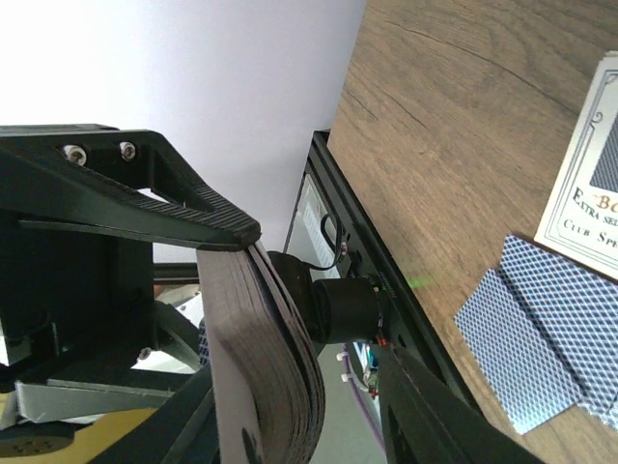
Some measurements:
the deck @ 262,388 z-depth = 7.6 centimeters.
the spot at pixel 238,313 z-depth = 7.8 centimeters.
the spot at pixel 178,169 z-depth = 14.0 centimeters.
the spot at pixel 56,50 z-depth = 43.4 centimeters.
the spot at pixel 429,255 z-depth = 31.2 centimeters.
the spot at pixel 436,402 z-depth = 6.3 centimeters.
